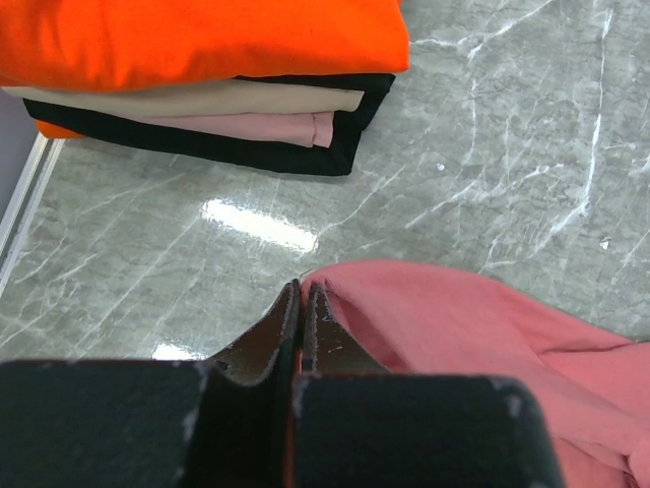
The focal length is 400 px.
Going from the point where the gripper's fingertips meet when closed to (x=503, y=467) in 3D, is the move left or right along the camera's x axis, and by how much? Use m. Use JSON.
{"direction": "right", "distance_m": 0.019}

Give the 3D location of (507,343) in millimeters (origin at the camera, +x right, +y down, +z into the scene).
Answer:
(147, 77, 315)

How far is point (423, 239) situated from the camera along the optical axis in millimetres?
364

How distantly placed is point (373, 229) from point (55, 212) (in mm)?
277

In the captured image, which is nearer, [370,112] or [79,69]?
[79,69]

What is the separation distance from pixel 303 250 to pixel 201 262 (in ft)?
0.292

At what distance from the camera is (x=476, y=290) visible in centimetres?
31.4

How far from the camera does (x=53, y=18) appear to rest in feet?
0.577

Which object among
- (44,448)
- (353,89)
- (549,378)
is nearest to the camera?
(44,448)

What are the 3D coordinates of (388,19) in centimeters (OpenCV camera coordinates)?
(3.7, -12.9, 22.5)

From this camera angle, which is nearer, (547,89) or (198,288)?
(198,288)

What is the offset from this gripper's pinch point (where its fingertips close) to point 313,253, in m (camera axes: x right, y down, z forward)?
(-0.003, -0.011, 0.205)

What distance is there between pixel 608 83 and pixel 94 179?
1.627 ft

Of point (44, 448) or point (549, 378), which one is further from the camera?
point (549, 378)

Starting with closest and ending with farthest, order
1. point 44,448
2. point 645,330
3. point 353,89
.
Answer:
point 44,448 < point 353,89 < point 645,330

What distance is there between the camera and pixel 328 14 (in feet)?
0.697

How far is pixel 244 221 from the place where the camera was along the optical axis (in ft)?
1.153

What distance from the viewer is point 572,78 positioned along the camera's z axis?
1.273ft

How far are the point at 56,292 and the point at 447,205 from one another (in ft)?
1.154

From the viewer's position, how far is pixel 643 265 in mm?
380

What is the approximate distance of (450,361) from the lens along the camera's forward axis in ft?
0.984

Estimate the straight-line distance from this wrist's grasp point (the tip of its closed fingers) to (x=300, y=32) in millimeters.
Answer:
143

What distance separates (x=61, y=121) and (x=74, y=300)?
0.146m

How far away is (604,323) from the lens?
373mm

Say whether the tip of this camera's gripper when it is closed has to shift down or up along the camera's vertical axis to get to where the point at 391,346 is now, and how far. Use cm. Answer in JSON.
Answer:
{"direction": "down", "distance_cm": 5.4}

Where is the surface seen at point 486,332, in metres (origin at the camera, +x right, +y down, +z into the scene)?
(0.128, 0.068, 0.311)

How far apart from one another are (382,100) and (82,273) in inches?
12.09
